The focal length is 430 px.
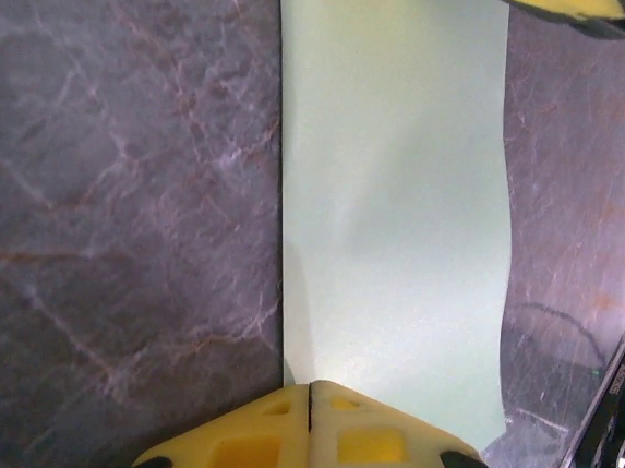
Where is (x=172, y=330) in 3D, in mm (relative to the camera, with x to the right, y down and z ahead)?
(-23, 16, 70)

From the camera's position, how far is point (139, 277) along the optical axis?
6.6cm

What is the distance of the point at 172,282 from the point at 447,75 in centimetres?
9.5

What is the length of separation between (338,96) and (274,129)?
19 millimetres

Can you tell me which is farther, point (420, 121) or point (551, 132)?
point (551, 132)

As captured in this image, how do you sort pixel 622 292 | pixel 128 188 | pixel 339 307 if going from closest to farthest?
pixel 128 188 → pixel 339 307 → pixel 622 292

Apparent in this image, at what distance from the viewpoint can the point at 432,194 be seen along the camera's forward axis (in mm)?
122

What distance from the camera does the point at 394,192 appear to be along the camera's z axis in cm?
10.9

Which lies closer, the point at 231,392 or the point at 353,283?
the point at 231,392

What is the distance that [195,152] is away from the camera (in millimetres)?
70

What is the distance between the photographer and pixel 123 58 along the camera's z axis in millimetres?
61

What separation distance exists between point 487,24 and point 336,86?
2.89 inches

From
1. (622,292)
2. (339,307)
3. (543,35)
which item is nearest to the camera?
(339,307)

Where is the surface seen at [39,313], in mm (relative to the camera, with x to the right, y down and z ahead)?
(-36, 11, 57)

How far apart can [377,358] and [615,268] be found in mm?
290

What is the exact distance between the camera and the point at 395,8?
10.2cm

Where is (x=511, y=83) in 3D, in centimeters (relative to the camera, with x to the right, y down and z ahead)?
(6.9, -5.2, 15.0)

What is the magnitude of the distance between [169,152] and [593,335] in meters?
0.32

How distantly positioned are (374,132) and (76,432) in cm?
8.2

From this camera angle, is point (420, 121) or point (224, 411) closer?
point (224, 411)

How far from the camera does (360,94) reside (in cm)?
9.6

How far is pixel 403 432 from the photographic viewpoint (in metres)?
0.07

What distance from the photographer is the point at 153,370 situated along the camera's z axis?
6.9 cm
